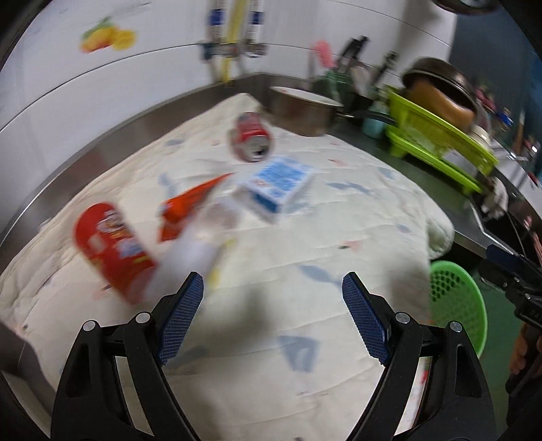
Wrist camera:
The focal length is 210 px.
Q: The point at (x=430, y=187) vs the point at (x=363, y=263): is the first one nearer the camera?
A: No.
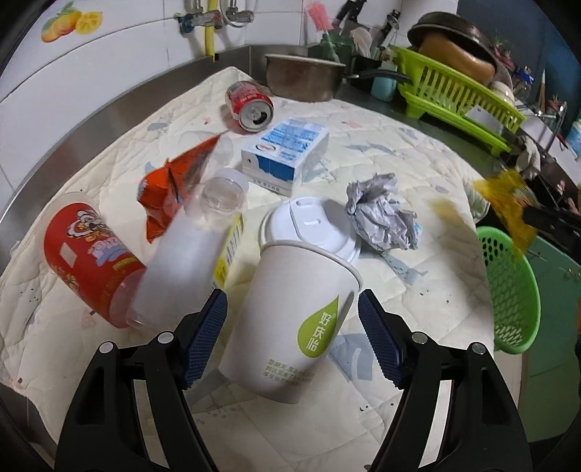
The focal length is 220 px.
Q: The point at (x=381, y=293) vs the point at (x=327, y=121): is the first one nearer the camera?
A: Yes.
